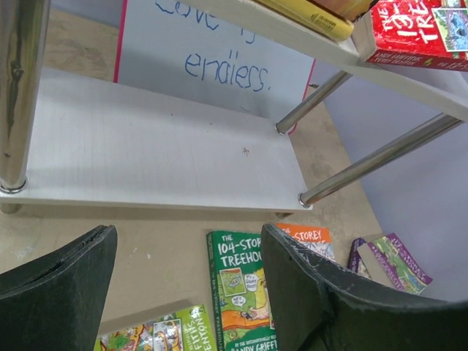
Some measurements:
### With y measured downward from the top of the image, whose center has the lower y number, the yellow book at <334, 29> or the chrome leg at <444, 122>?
the yellow book

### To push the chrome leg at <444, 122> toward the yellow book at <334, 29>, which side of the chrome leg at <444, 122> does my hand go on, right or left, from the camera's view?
right

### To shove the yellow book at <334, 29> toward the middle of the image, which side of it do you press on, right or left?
right

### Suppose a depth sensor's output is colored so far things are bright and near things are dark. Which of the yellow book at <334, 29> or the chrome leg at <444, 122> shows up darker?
the yellow book

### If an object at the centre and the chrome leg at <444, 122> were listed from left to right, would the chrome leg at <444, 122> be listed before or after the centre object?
after

